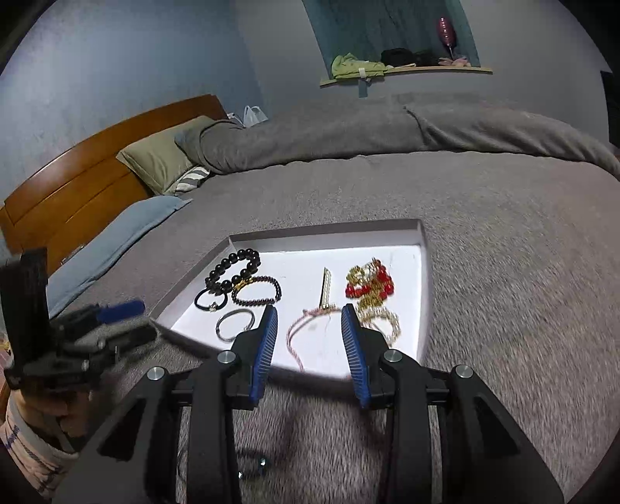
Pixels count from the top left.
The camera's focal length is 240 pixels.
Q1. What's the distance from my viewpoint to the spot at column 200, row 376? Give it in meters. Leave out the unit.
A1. 0.066

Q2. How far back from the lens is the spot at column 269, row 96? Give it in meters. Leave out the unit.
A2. 2.046

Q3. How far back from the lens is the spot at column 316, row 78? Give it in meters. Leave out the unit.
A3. 1.792

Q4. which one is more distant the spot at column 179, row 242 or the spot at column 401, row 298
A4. spot at column 179, row 242

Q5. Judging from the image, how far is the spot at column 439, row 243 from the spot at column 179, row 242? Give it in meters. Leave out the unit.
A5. 0.530

